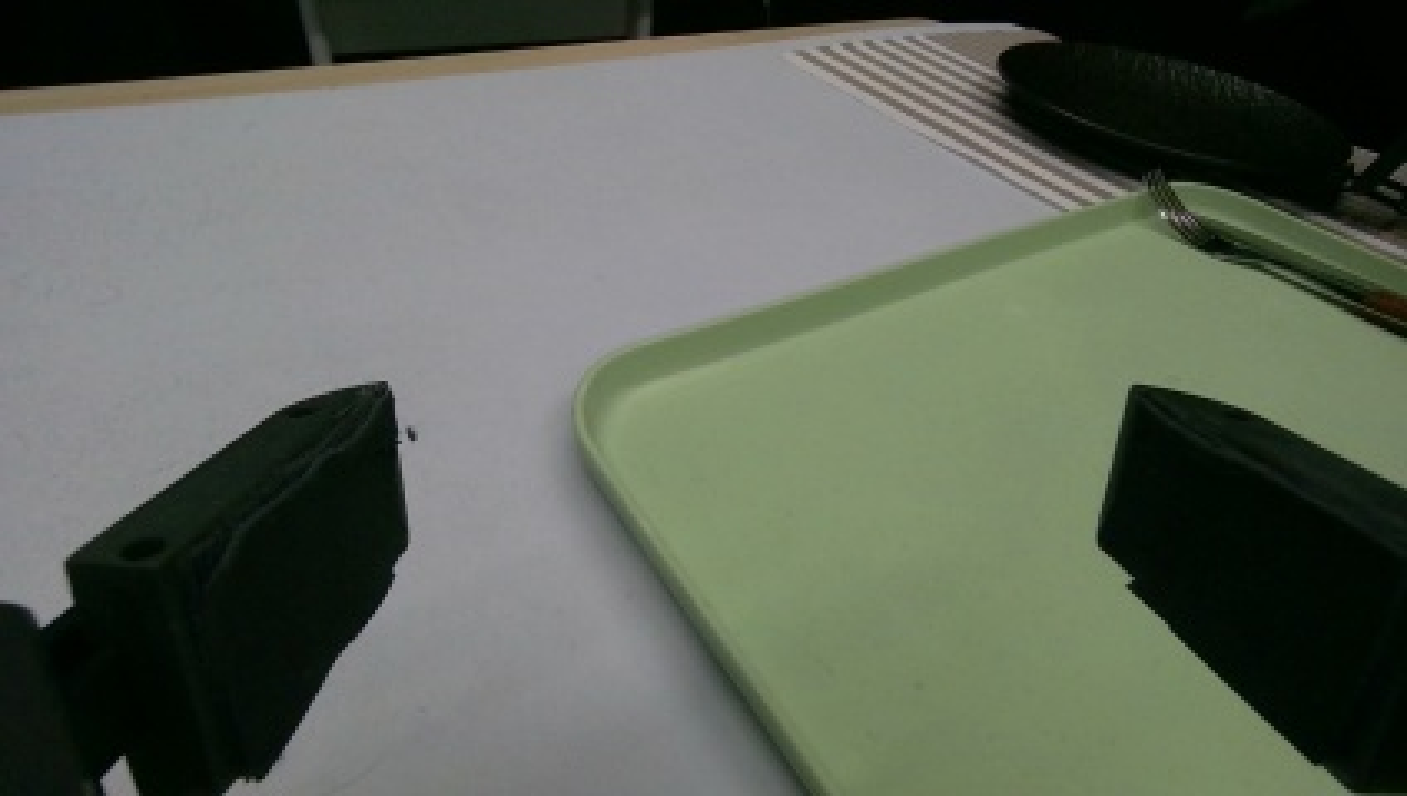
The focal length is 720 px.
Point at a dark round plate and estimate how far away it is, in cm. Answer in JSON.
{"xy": [1139, 107], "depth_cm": 48.6}
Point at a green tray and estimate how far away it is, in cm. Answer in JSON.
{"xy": [847, 446], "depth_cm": 22.4}
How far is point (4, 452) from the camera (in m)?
0.195
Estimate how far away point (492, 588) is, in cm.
17.8
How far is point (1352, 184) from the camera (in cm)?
42.1
